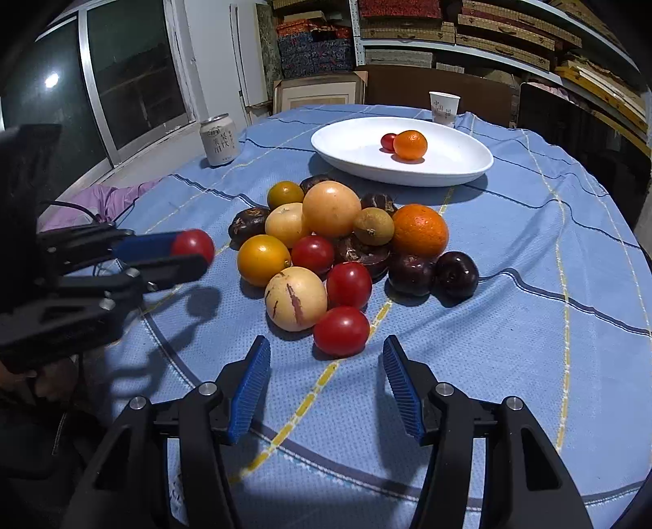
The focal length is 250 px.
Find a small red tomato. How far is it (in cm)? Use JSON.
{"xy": [340, 333], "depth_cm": 12.9}
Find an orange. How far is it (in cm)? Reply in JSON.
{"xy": [419, 228], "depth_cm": 16.0}
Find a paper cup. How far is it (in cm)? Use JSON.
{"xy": [442, 103], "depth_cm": 40.8}
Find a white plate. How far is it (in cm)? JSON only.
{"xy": [456, 158], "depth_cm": 30.5}
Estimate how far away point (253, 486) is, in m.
0.09
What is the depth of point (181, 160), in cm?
112.0
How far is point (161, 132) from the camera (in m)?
0.98
